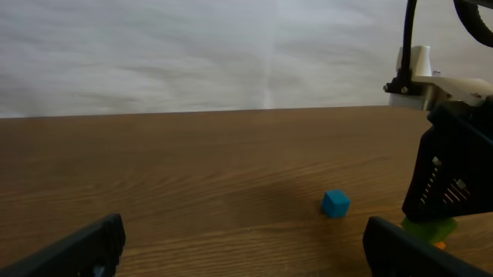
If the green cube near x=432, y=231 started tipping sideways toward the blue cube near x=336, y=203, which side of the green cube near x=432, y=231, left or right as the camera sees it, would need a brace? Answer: Left
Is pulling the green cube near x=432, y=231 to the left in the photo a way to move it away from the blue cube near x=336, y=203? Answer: No
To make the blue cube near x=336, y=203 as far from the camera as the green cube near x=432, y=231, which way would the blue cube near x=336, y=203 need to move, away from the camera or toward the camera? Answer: Toward the camera
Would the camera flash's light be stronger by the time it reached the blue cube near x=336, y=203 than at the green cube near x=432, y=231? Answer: No
